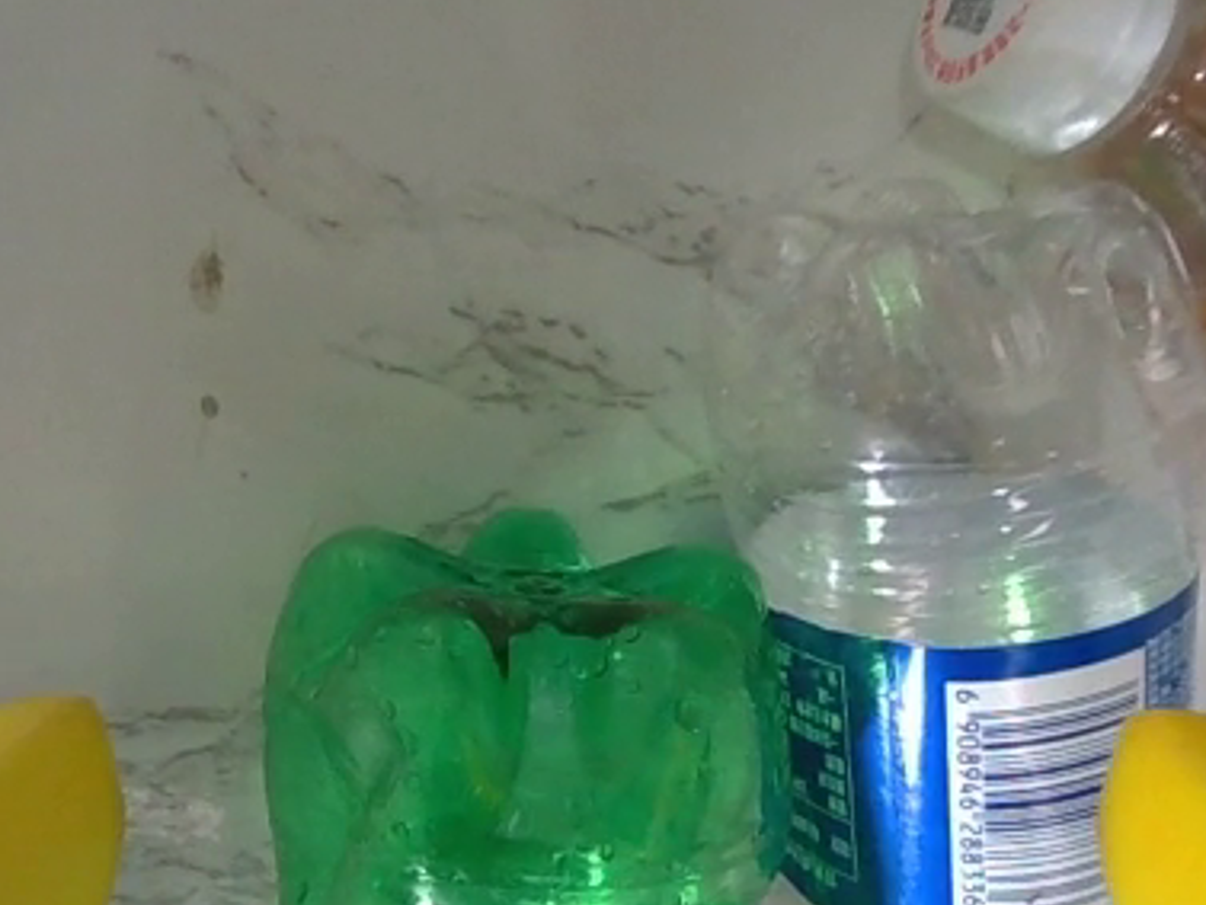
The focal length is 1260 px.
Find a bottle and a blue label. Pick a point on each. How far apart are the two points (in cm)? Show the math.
Bottle: pixel (961, 398), depth ≈ 14.1 cm
Blue label: pixel (945, 765), depth ≈ 14.2 cm
Difference in the image plane ≈ 4.2 cm
Depth difference = 14.2 - 14.1 = 0.1 cm
Distance = √(difference in the image plane² + depth difference²) = √(4.2² + 0.1²) = 4.2 cm
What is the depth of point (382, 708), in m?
0.123
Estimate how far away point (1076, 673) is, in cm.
14.0
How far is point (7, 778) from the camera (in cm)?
8.0
